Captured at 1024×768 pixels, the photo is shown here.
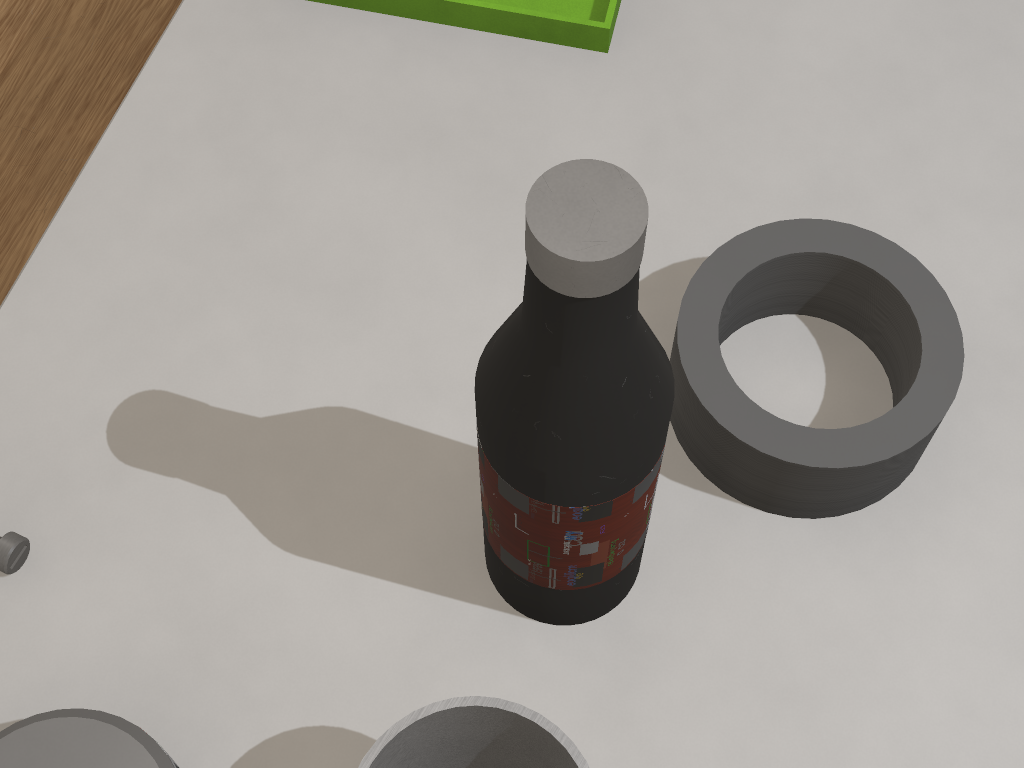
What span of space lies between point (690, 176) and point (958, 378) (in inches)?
6.29

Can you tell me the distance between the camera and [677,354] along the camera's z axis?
0.55m

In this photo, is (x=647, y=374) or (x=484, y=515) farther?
(x=484, y=515)

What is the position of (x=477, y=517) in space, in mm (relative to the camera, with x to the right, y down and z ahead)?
(-13, 52, 567)

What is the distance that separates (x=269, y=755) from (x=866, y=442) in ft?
0.80

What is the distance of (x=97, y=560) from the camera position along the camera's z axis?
560mm

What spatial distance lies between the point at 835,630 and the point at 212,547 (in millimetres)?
238

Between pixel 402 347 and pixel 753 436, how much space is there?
6.10 inches

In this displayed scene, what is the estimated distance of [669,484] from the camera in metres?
0.57

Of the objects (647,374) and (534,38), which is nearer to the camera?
(647,374)

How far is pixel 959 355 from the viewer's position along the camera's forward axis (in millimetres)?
544

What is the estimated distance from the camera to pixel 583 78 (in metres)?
0.67

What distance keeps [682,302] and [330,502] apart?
15.7cm

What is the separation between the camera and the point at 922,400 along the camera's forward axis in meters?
0.54

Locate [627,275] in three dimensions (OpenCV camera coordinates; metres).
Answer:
(0.029, -0.027, 0.362)

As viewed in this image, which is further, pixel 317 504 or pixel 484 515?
pixel 317 504

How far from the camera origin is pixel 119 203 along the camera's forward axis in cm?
63.5

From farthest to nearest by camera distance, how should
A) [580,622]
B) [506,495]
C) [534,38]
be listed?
[534,38] → [580,622] → [506,495]

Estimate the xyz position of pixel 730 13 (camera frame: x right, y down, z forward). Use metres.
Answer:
(0.102, -0.173, 0.683)

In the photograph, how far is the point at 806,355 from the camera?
0.60m

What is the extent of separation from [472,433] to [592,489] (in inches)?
6.12

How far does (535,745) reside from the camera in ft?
1.49

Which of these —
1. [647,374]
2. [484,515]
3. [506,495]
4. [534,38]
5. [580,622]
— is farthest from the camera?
[534,38]
